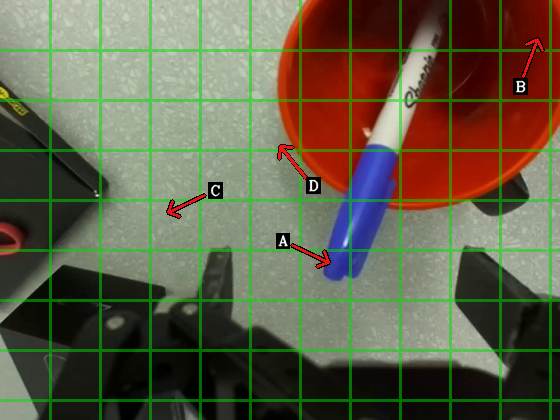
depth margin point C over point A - 16 cm
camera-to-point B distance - 15 cm
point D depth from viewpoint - 26 cm
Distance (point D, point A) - 13 cm
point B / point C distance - 24 cm
